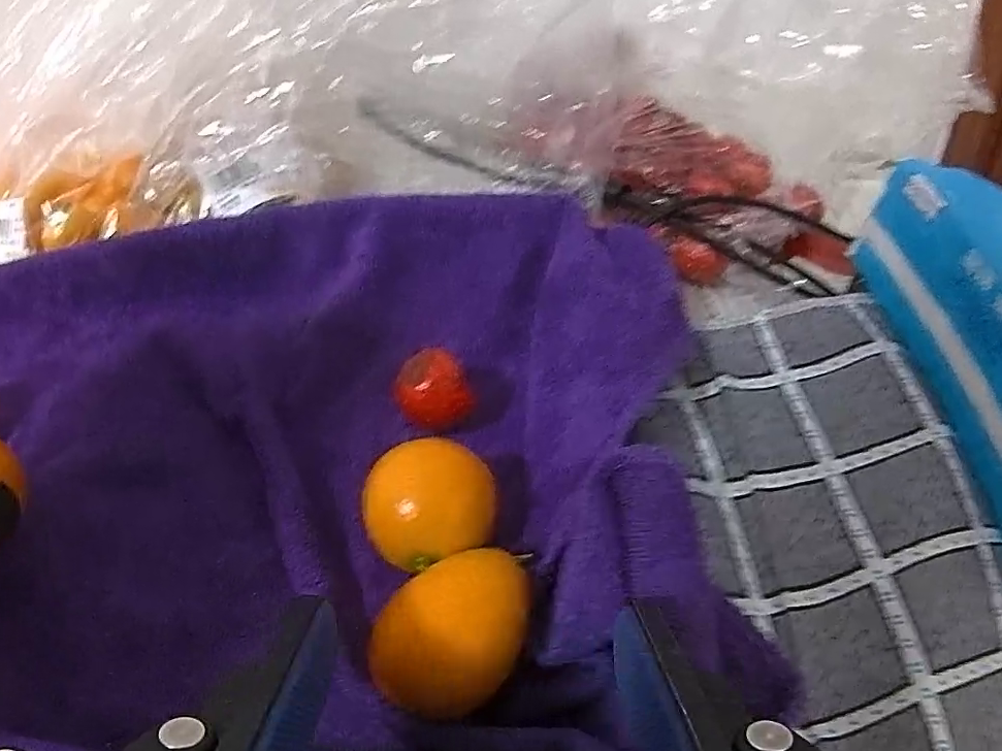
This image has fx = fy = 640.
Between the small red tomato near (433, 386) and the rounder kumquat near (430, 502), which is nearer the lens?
The rounder kumquat
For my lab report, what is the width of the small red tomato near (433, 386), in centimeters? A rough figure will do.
2 centimeters
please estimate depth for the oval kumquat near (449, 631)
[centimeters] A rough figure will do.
13 centimeters
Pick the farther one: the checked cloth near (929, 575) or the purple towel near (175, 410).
The purple towel
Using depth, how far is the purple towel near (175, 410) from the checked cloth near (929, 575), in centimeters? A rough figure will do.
25 centimeters
